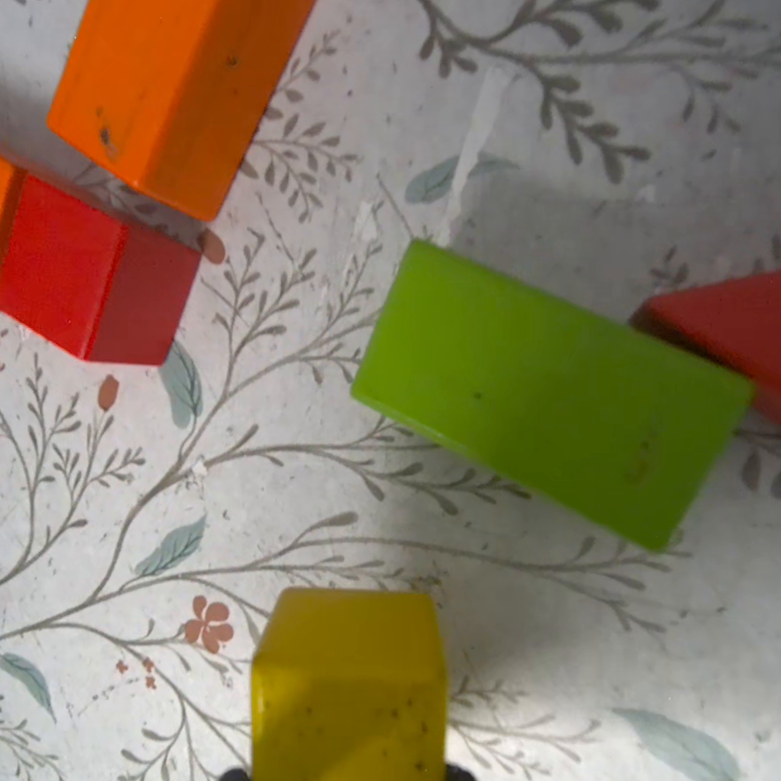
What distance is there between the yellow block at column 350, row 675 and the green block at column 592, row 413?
It comes to 5.6 centimeters.

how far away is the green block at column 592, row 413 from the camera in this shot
Close to 9.9 centimeters.

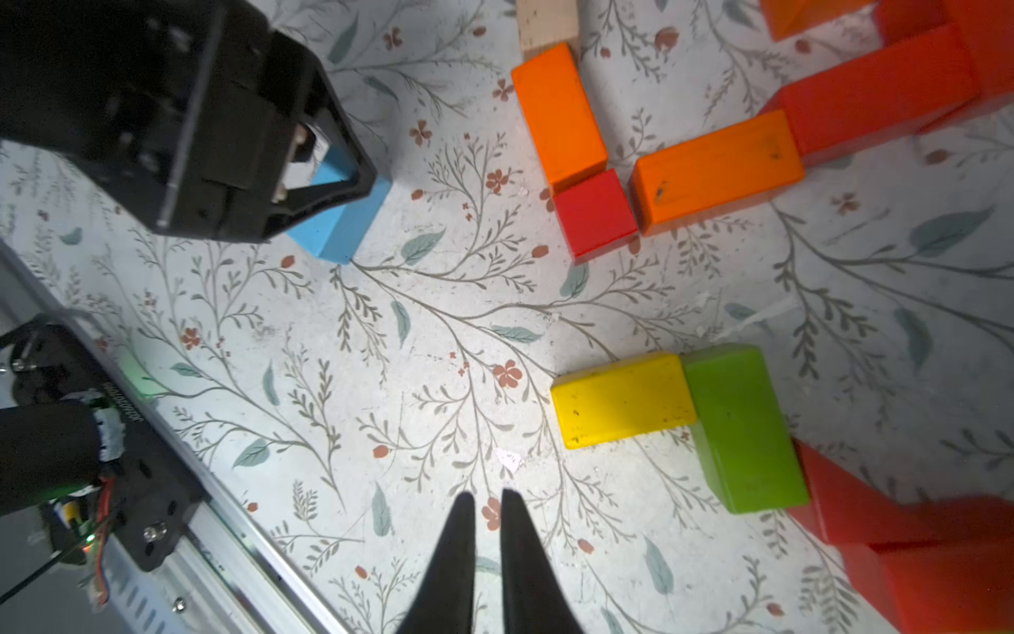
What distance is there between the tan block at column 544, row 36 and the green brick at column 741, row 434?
It comes to 19.1 centimeters.

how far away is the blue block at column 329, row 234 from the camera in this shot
Close to 20.1 centimeters.

